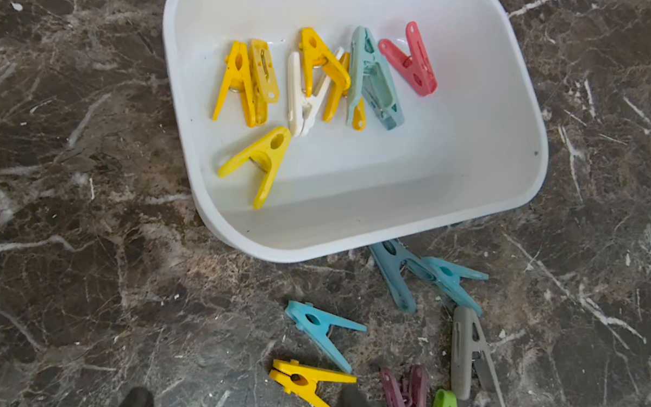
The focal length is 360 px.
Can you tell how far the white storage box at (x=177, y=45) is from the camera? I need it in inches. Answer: 7.1 in
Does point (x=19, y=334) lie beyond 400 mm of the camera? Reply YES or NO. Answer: NO
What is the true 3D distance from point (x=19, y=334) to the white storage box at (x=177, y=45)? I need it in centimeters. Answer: 16.7 cm
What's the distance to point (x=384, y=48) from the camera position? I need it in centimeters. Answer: 31.9 cm
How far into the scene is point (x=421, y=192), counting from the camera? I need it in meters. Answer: 0.308 m
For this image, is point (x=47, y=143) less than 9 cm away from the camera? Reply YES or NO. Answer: NO
